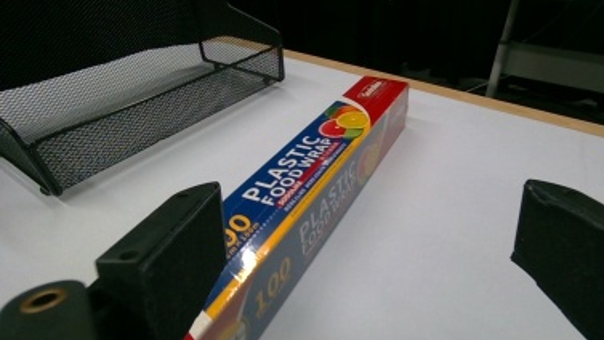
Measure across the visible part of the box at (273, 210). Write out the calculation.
Physical size ≈ 6.9 cm
Endpoints: (240, 188), (321, 243)
Size in the image = √((321 - 240)² + (243 - 188)²) = 98 px
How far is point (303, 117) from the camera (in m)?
0.425
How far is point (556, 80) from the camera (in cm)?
154.2
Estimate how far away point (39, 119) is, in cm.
41.4
